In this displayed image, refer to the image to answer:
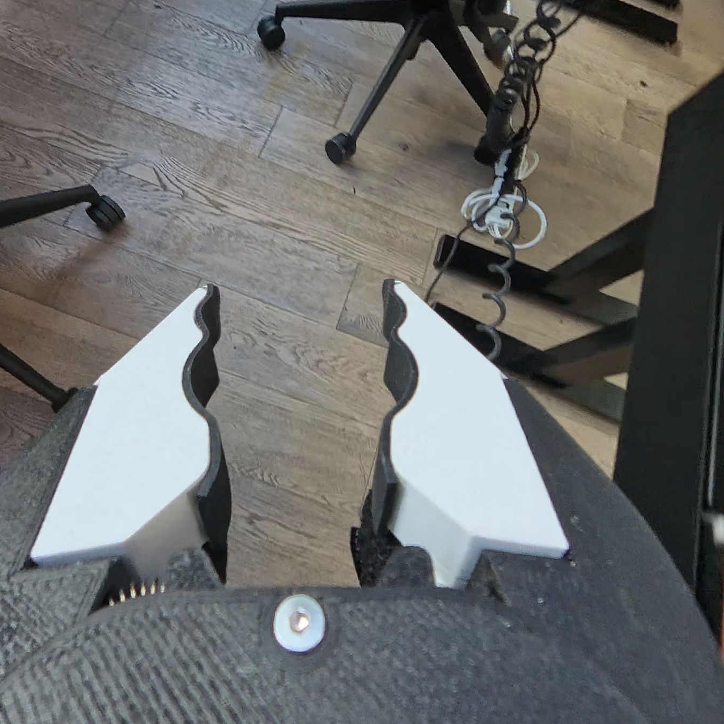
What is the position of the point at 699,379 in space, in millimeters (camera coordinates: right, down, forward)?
(168, 6, 244)

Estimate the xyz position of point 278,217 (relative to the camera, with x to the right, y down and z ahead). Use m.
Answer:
(-0.189, -0.328, 0.923)

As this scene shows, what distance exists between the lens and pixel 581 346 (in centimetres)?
84.4

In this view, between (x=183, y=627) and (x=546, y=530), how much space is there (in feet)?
0.169

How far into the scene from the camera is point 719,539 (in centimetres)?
22.6

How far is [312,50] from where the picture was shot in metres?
1.051

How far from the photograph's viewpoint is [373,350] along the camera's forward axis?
3.007 feet

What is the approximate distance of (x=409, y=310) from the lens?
0.117 metres

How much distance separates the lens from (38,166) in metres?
0.799

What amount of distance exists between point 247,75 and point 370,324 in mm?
698

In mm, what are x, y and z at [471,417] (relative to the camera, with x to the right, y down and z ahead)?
(20, 10, 88)

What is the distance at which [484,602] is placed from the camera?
5.8 cm

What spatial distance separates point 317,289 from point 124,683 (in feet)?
2.924

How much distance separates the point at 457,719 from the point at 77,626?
0.140ft

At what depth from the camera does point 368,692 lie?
0.049 m

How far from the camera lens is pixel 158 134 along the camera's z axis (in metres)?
0.887

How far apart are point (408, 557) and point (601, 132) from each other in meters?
1.502

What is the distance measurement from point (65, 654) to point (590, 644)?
0.061 meters
